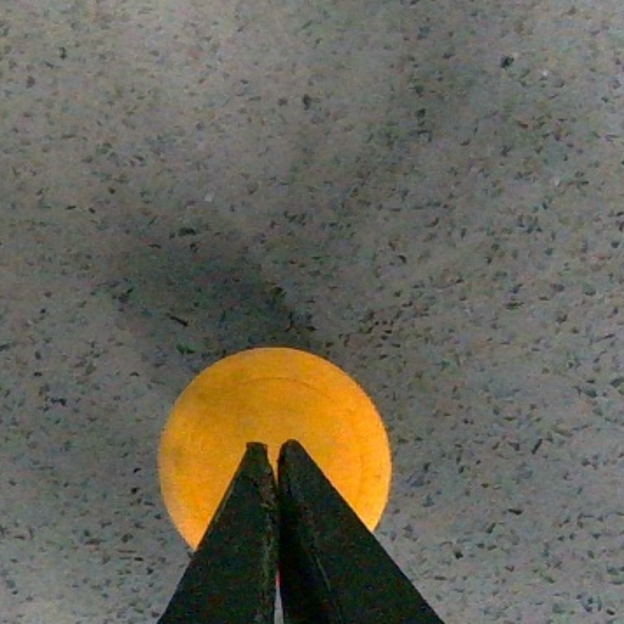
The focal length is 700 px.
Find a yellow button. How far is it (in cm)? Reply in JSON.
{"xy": [271, 395], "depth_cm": 11.4}
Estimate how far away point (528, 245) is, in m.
0.183
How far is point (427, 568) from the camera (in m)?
0.174
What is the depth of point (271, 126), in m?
0.186
